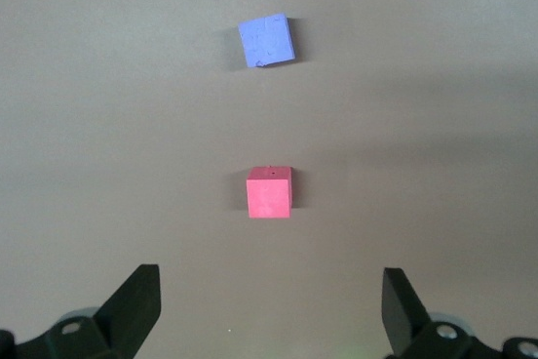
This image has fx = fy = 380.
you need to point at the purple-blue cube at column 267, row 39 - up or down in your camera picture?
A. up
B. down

A

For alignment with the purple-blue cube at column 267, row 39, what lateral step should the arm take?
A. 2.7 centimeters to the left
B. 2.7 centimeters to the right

A

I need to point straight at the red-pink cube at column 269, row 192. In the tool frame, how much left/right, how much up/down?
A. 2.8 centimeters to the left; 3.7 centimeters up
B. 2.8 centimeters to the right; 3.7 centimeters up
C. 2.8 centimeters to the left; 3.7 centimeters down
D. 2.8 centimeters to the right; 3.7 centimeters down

C

